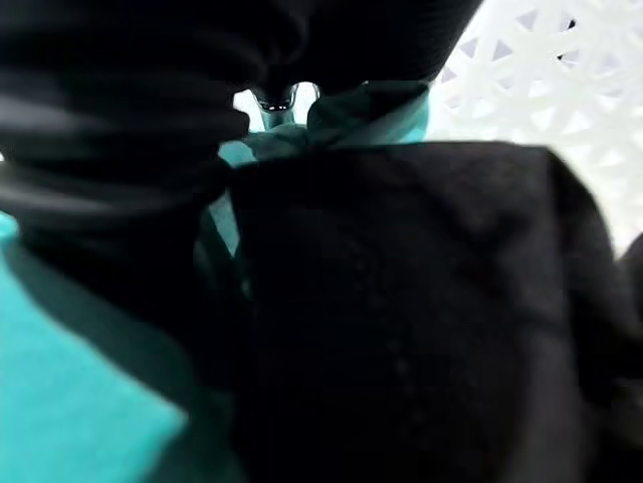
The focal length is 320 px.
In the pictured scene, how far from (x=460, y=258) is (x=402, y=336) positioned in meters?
0.028

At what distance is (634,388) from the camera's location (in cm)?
7.0

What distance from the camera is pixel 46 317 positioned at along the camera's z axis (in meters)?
0.048

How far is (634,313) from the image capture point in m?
0.078

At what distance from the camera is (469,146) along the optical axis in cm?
8.1

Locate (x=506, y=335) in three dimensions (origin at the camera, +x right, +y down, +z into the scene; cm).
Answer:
(5.3, 2.1, 8.3)

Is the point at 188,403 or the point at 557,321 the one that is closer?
the point at 188,403

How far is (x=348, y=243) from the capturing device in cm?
6.7

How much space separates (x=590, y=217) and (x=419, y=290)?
1.80 inches

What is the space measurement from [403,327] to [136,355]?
0.060 meters

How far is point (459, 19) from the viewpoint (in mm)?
75

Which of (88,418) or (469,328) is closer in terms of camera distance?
(88,418)

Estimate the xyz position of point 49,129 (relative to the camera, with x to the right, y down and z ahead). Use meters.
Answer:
(-0.034, -0.017, 0.043)

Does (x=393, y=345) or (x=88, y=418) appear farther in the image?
(x=393, y=345)

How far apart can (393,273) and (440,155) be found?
0.107 ft

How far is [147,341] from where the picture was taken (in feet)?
0.179

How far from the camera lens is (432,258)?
81 mm
